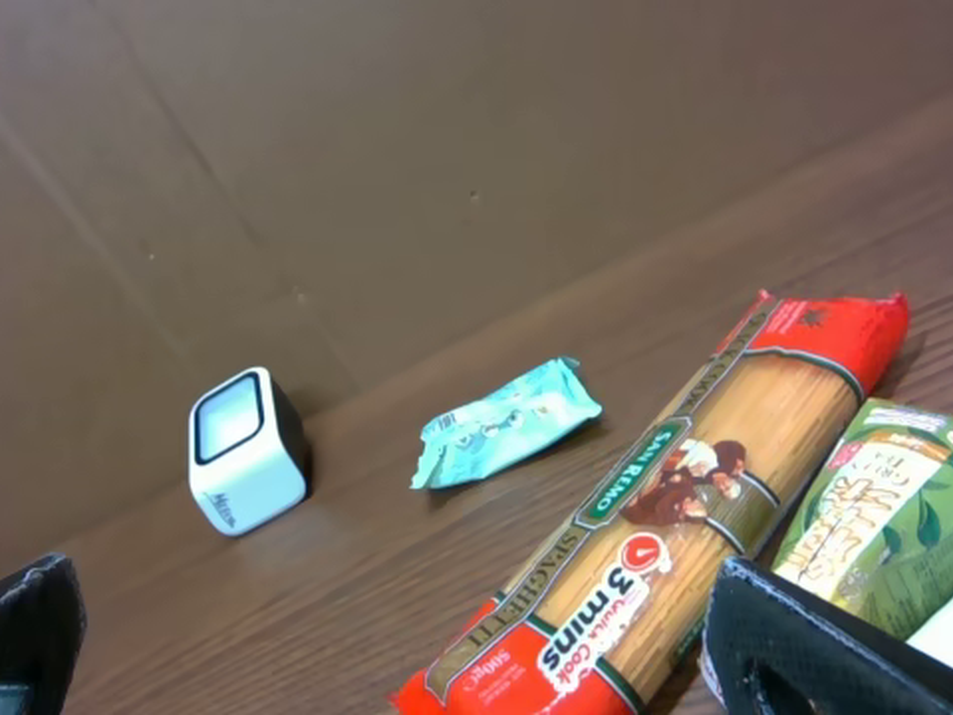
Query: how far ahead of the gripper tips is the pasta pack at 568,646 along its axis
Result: around 11.3 cm
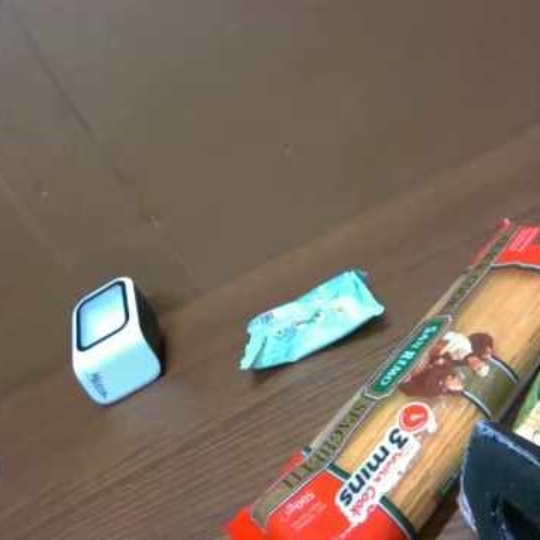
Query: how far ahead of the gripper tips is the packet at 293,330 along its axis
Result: around 30.3 cm
